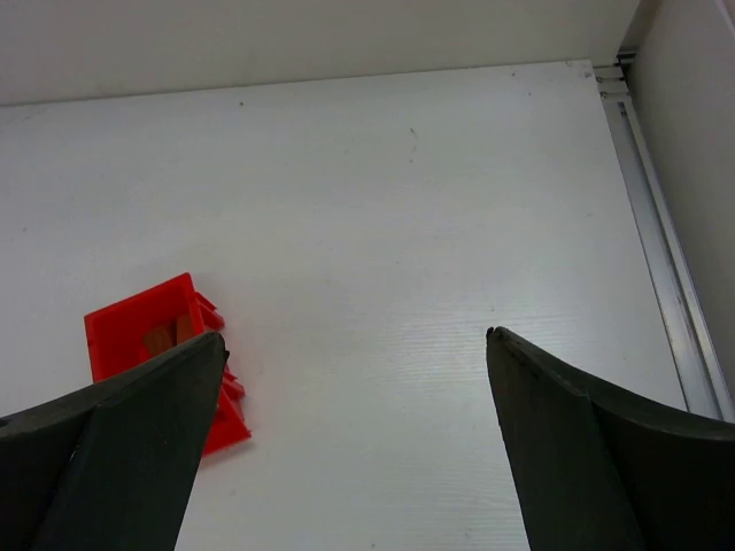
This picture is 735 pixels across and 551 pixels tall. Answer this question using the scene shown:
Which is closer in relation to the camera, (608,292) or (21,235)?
(608,292)

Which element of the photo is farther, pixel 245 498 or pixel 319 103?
pixel 319 103

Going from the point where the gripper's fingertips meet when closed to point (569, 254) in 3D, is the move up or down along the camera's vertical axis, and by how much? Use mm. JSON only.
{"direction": "up", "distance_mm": 48}

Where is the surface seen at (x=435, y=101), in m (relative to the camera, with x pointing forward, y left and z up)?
(0.647, -0.095, 0.254)

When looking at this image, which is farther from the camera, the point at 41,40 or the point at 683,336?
the point at 41,40

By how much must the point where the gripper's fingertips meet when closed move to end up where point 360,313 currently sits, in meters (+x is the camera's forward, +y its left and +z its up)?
(0.374, 0.006, -0.021)

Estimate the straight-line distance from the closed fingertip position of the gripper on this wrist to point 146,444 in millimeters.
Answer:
69

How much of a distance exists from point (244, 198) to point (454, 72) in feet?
1.174

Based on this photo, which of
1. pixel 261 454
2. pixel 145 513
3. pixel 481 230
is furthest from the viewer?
pixel 481 230

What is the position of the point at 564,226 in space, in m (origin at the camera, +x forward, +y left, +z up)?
(0.542, -0.234, 0.062)

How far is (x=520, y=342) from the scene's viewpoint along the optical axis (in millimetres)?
124

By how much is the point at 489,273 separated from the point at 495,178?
0.136 metres

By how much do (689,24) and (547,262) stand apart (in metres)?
0.311

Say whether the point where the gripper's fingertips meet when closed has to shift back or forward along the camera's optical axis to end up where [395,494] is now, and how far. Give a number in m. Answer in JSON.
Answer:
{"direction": "forward", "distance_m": 0.291}

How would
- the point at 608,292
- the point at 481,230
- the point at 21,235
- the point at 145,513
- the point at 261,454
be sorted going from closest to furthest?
1. the point at 145,513
2. the point at 261,454
3. the point at 608,292
4. the point at 481,230
5. the point at 21,235

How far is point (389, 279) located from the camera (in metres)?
0.537

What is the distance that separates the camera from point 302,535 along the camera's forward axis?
43.3 cm

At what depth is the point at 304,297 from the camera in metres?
0.539

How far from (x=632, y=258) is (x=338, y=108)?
43.8 cm

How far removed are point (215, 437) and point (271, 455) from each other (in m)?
0.061

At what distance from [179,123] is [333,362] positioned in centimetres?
44.9

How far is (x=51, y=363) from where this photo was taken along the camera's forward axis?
538mm

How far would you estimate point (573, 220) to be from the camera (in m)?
0.544

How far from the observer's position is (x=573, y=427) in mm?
83

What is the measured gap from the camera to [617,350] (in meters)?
0.474

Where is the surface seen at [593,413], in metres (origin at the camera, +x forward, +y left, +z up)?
(0.078, -0.039, -0.023)

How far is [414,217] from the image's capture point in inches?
22.41
